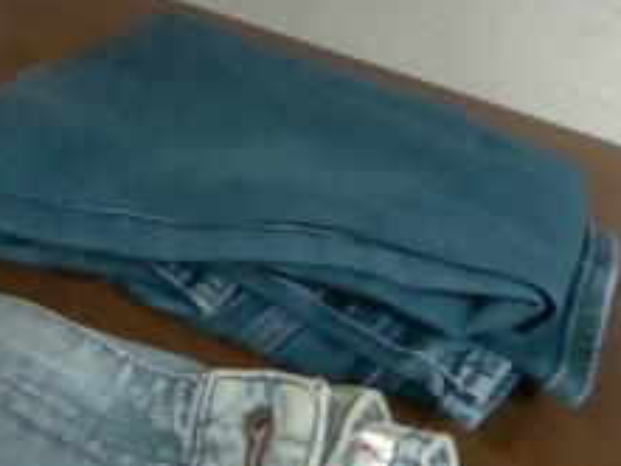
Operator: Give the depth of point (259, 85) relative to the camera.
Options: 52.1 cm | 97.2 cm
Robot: 52.1 cm
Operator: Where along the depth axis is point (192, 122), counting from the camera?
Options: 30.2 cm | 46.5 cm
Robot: 46.5 cm
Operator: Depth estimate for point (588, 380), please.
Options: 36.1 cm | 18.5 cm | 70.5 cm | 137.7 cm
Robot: 36.1 cm
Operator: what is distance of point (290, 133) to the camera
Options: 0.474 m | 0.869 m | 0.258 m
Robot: 0.474 m
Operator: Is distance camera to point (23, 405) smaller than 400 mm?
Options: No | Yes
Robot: Yes
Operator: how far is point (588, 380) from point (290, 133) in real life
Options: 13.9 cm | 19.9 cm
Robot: 19.9 cm
